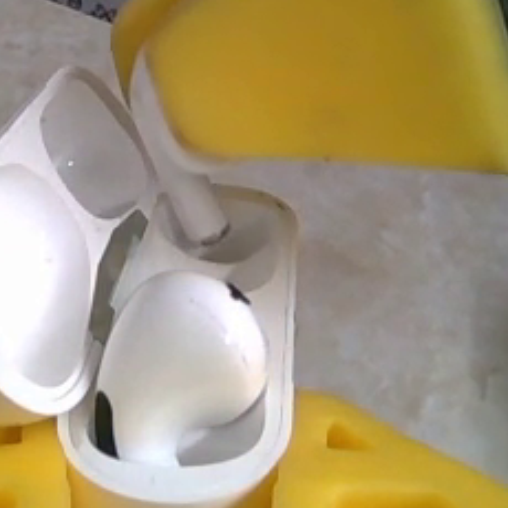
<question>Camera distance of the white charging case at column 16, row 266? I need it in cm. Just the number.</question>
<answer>8.4</answer>
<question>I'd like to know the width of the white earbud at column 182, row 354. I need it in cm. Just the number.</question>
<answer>1.4</answer>
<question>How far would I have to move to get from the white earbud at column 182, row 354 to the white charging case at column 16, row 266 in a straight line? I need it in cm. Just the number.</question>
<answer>1.9</answer>
